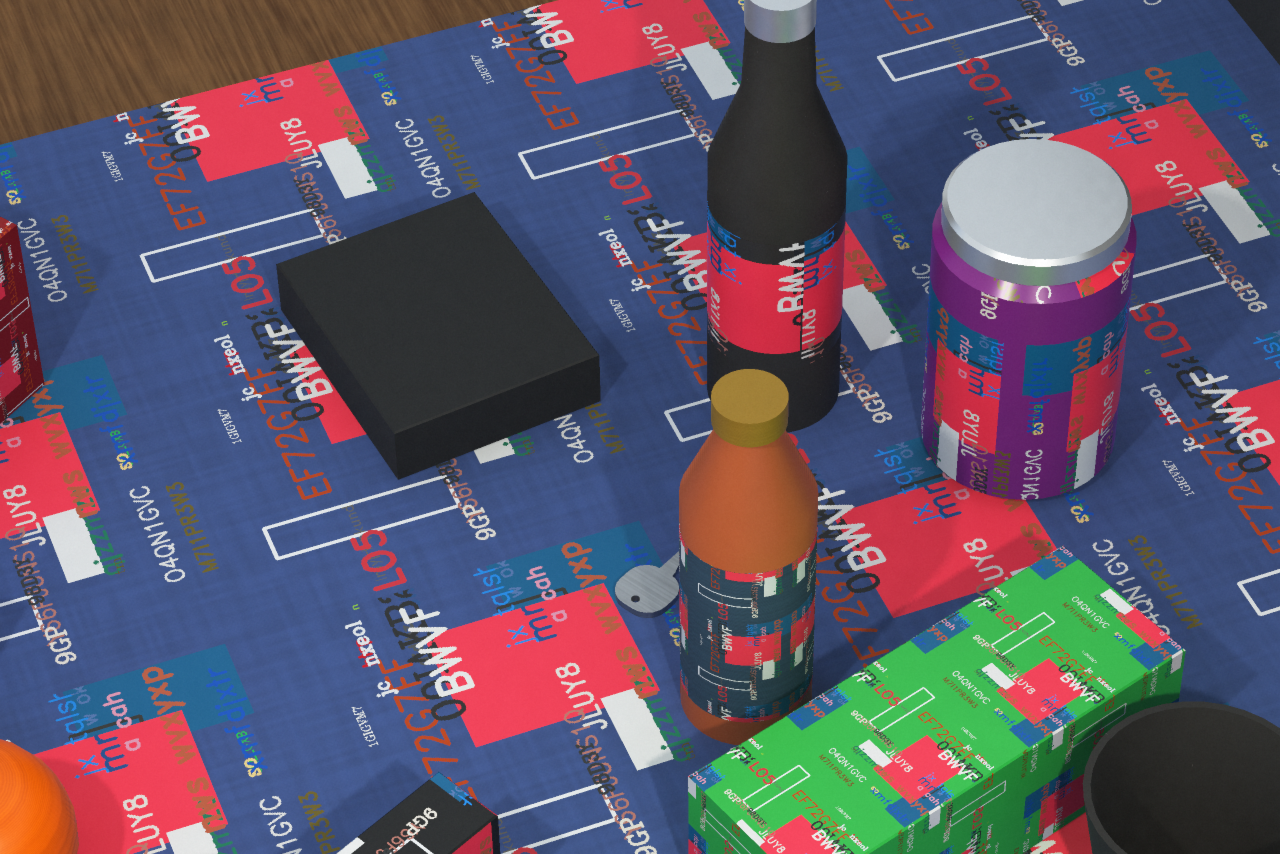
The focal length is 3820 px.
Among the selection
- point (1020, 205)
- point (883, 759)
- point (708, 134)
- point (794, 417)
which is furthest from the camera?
point (708, 134)

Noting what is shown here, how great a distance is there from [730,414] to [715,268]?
201 mm

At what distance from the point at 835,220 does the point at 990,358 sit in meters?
0.090

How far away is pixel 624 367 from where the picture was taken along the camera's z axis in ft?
5.706

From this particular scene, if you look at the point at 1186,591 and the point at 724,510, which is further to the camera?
the point at 1186,591

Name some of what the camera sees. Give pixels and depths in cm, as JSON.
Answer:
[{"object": "jar", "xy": [1027, 319], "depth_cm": 159.3}, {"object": "key", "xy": [649, 589], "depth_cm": 163.9}]

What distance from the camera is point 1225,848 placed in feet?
4.998

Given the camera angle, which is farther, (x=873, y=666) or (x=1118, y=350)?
(x=1118, y=350)

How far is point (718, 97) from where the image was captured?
1.870 m

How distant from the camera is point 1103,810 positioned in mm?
1489

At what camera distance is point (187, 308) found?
1.770 meters

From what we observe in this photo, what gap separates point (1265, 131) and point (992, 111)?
13.2 centimetres

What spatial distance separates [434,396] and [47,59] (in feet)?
5.588

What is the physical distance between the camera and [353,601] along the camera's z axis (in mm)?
1641

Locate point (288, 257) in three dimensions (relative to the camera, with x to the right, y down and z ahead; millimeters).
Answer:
(-165, -80, 1793)

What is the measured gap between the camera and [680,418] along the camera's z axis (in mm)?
1716

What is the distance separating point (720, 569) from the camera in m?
1.508

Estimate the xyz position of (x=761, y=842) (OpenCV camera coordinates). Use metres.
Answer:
(0.047, 0.159, 1.461)
